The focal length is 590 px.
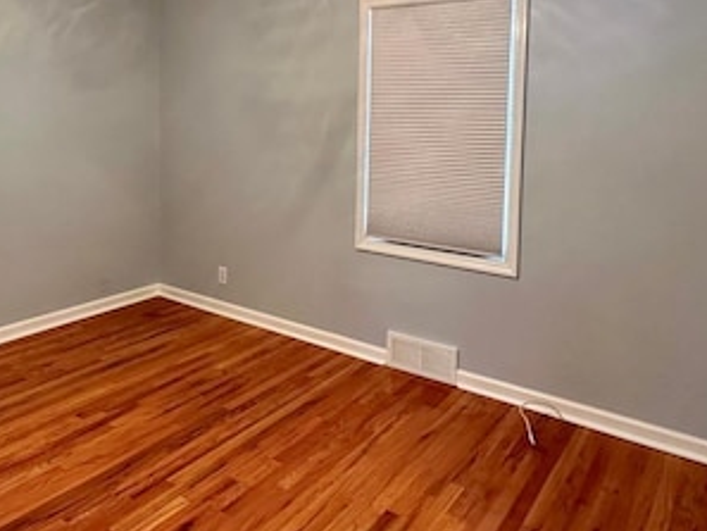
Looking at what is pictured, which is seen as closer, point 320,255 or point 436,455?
point 436,455

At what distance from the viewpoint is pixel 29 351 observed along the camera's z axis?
3348 millimetres

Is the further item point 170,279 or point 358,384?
point 170,279

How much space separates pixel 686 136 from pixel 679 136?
0.08 ft

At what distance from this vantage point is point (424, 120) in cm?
316

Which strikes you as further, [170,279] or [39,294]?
[170,279]

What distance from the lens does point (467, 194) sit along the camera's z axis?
124 inches

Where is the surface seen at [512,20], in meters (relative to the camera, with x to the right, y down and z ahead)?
(0.75, -1.19, 2.81)

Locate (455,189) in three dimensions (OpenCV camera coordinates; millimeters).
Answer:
(502, -425, 3172)

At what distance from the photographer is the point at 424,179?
10.6ft

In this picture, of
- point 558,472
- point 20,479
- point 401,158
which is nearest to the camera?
point 20,479

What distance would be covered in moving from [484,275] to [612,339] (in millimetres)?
597

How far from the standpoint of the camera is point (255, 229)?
389 cm

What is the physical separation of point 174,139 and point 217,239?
2.64ft

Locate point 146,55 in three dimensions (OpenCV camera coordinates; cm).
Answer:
(-149, -150, 386)

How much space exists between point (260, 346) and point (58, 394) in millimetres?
1194

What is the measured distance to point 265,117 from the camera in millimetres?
3661

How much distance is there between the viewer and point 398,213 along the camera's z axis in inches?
133

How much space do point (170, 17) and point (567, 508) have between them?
11.7 feet

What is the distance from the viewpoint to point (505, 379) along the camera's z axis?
325 cm

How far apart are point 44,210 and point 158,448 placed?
1.79 m

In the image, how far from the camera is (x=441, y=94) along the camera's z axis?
3.09m

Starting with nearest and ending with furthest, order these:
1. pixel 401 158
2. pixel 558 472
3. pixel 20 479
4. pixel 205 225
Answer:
pixel 20 479, pixel 558 472, pixel 401 158, pixel 205 225
